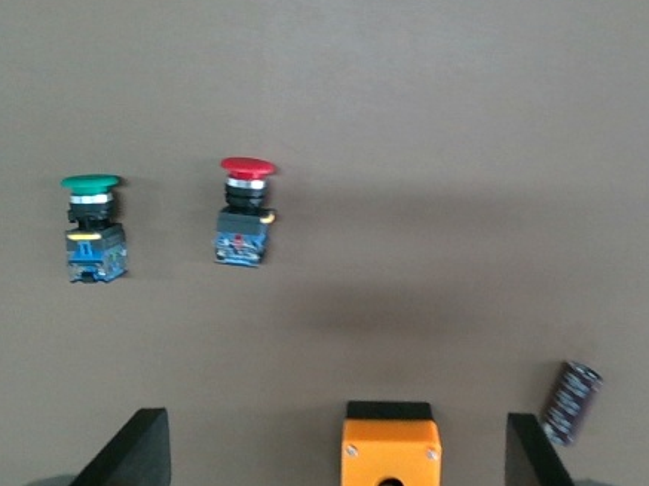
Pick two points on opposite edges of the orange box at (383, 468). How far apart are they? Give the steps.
Real size ≈ 7.3 cm
Opposite edges: (341, 468), (439, 470)
Apparent size = √((439 − 341)² + (470 − 468)²) = 98 px
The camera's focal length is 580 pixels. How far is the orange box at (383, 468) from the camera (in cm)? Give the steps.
Distance from the camera = focal length × real size / apparent size = 580 × 7.3 / 98 = 43.2 cm
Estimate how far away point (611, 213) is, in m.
0.456
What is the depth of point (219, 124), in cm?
43.7
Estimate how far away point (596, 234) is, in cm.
45.9
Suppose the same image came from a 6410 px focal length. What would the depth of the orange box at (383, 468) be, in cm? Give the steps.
Distance from the camera = focal length × real size / apparent size = 6410 × 7.3 / 98 = 477.5 cm
